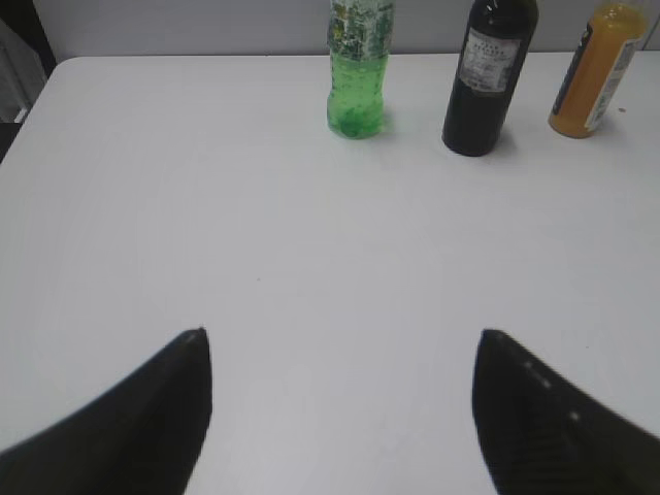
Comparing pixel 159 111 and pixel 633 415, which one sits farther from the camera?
pixel 159 111

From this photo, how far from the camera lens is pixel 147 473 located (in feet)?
0.277

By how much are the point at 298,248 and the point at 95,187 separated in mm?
197

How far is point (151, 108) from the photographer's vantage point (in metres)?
0.550

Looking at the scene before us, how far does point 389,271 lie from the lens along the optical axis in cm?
40.0

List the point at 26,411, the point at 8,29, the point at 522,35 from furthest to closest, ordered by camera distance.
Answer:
the point at 8,29 > the point at 522,35 > the point at 26,411

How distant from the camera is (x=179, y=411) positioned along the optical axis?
9.8 cm

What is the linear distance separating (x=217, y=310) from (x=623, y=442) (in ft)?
1.055

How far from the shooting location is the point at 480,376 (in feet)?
0.375

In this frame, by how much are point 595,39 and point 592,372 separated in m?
0.315

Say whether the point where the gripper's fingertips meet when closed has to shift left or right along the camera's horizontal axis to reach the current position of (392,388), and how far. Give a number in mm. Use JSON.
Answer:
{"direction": "right", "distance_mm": 37}

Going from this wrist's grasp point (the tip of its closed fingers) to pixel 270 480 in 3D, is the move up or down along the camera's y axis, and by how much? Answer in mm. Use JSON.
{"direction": "down", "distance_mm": 108}

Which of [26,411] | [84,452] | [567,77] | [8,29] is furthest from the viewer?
[8,29]

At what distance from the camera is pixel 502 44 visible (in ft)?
1.386

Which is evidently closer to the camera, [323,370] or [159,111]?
[323,370]

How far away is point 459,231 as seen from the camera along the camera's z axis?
0.434 meters

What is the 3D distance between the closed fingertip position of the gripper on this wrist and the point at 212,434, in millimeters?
220

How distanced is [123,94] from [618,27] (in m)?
0.505

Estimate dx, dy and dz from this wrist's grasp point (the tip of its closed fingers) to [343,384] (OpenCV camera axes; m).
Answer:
(0.005, 0.066, 0.212)

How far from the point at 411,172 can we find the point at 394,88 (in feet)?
0.513

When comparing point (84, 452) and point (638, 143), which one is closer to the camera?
point (84, 452)

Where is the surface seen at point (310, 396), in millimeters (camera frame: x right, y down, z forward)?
(-14, 105, 325)

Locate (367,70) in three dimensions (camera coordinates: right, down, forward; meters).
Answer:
(0.033, -0.153, 0.479)

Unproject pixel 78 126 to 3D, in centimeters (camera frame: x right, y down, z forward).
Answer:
(-26.0, -10.9, 52.2)

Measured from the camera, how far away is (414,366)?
0.342 metres

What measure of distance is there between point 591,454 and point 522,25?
0.409m

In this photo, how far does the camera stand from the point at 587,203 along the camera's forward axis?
46.3 cm
